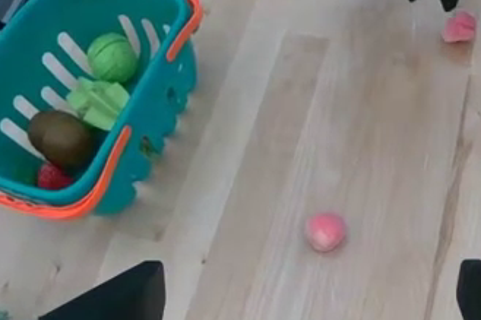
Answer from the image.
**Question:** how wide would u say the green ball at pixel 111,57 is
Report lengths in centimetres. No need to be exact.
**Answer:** Close to 4 centimetres.

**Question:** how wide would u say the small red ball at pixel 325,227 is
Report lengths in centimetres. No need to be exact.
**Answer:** Close to 3 centimetres.

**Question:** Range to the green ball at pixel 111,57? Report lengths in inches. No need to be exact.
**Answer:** That's 18 inches.

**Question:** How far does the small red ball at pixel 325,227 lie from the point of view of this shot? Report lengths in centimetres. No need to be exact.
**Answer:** Its depth is about 39 centimetres.

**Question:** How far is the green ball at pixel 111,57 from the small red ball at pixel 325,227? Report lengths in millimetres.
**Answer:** Best guess: 274 millimetres.

